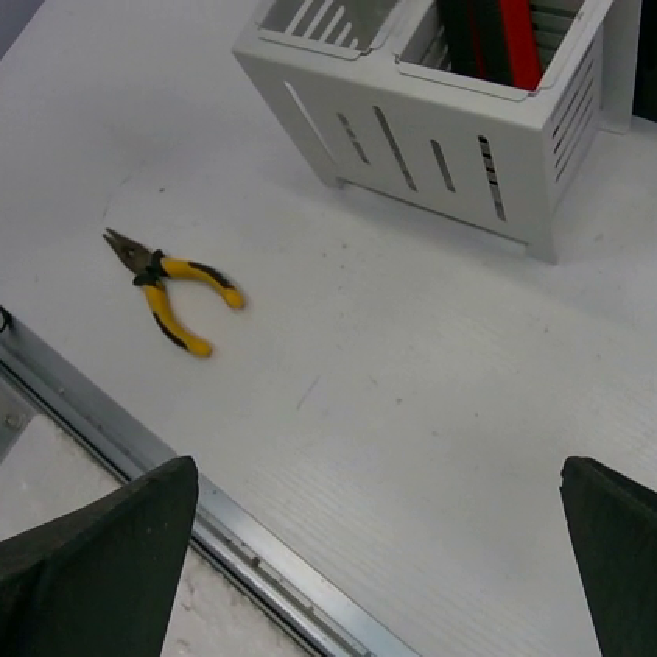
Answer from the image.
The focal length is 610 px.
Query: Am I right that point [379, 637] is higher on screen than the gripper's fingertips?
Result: no
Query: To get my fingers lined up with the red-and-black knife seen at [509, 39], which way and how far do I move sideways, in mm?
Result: 65 mm to the right
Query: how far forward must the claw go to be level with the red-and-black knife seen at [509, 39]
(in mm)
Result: 236 mm
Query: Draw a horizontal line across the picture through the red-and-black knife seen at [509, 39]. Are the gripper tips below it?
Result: yes
